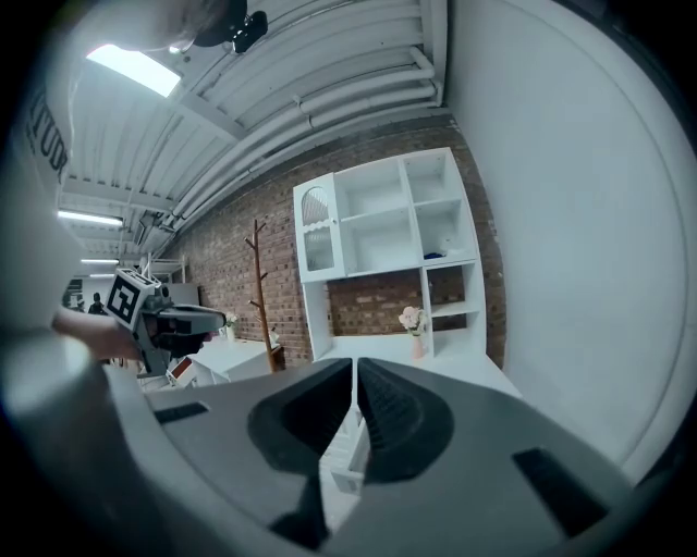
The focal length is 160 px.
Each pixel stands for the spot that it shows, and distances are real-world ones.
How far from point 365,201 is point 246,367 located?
4.959 feet

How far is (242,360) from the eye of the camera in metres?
1.036

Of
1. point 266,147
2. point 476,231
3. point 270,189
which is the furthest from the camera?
point 270,189

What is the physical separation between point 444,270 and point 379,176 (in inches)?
29.78

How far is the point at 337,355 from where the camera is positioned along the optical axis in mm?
1026

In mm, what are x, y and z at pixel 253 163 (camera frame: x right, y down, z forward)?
(-1023, -1170, 1319)

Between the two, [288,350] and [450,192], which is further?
[288,350]

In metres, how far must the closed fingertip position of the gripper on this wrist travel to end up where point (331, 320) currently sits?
1.213

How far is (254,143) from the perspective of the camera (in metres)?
1.058

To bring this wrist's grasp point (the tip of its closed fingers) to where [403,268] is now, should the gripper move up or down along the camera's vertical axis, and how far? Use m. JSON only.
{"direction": "up", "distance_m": 0.104}

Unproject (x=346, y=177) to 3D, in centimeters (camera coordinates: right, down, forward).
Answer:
(-4.2, -63.8, 94.7)

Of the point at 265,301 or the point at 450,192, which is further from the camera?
the point at 265,301

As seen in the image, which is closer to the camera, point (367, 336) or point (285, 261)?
point (367, 336)

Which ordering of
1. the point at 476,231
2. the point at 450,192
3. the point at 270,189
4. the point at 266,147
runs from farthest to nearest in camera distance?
1. the point at 270,189
2. the point at 266,147
3. the point at 476,231
4. the point at 450,192

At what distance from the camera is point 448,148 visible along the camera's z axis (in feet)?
2.336

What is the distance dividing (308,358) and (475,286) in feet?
4.513

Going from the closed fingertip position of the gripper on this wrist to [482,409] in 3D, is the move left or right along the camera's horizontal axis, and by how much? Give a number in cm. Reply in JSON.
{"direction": "right", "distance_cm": 5.2}

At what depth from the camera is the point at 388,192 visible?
1.047 metres

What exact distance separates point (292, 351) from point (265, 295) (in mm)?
601

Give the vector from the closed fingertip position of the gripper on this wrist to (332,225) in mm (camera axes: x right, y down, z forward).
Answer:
(-111, -351, 795)

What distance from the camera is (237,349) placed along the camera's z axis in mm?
1265

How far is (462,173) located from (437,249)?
666 mm

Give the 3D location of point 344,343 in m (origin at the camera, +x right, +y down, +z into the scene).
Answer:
(-0.065, 0.481, 1.160)

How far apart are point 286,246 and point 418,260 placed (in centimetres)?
111.5

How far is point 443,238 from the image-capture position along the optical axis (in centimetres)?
94.0

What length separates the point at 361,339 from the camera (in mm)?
1121

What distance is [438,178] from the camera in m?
0.941
